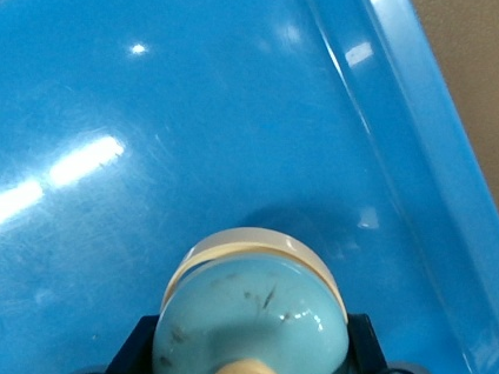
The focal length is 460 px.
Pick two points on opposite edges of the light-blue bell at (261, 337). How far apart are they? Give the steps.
Actual span ≈ 5.4 cm
Opposite edges: (154, 337), (348, 337)
Span in the image = 348 - 154 = 194 px
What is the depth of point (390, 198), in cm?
17.1
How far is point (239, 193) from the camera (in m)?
0.172
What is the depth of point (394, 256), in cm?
17.3
